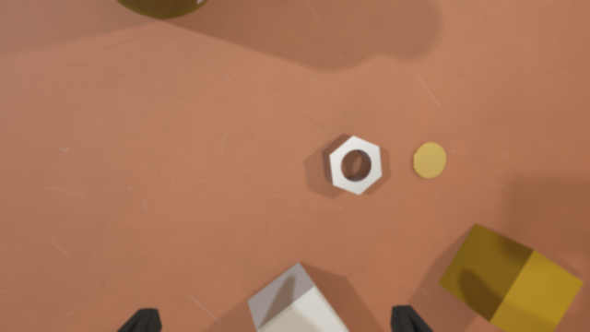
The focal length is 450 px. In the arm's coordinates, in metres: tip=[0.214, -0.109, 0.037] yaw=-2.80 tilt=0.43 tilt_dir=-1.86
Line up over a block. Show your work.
Block: pixel (293, 306)
Where the gripper would land: (237, 226)
Gap right in the image: about 0.020 m
Gap up in the image: about -0.030 m
Image right, in the arm's axes = (cos(yaw), sin(yaw)) = (cos(-2.80), sin(-2.80)) = (-0.942, -0.335)
Image up, in the arm's axes = (-sin(yaw), cos(yaw)) = (0.335, -0.942)
Move = gap right * image right + gap up * image up = 0.020 * (-0.942, -0.335) + (-0.030) * (0.335, -0.942) = (-0.029, 0.022) m
Target = tip + move = (0.214, -0.109) + (-0.029, 0.022) = (0.185, -0.087) m
Distance to move = sqrt((-0.029)^2 + 0.022^2) = 0.036 m
Lined up before moving (within 0.02 m)? 0.036 >= 0.02, so no
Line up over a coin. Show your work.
Coin: pixel (429, 160)
Where the gripper would land: (237, 226)
Gap right in the image: about 0.104 m
Gap up in the image: about 0.028 m
Image right, in the arm's axes = (cos(yaw), sin(yaw)) = (cos(-2.80), sin(-2.80)) = (-0.942, -0.335)
Image up, in the arm's axes = (-sin(yaw), cos(yaw)) = (0.335, -0.942)
Move = gap right * image right + gap up * image up = 0.104 * (-0.942, -0.335) + 0.028 * (0.335, -0.942) = (-0.089, -0.061) m
Target = tip + move = (0.214, -0.109) + (-0.089, -0.061) = (0.125, -0.170) m
Distance to move = sqrt((-0.089)^2 + (-0.061)^2) = 0.108 m
Lined up before moving (within 0.02 m)? 0.108 >= 0.02, so no
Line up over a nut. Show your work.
Nut: pixel (364, 171)
Where the gripper would land: (237, 226)
Gap right in the image: about 0.064 m
Gap up in the image: about 0.025 m
Image right, in the arm's axes = (cos(yaw), sin(yaw)) = (cos(-2.80), sin(-2.80)) = (-0.942, -0.335)
Image up, in the arm's axes = (-sin(yaw), cos(yaw)) = (0.335, -0.942)
Move = gap right * image right + gap up * image up = 0.064 * (-0.942, -0.335) + 0.025 * (0.335, -0.942) = (-0.052, -0.045) m
Target = tip + move = (0.214, -0.109) + (-0.052, -0.045) = (0.162, -0.154) m
Distance to move = sqrt((-0.052)^2 + (-0.045)^2) = 0.069 m
Lined up before moving (within 0.02 m)? 0.069 >= 0.02, so no
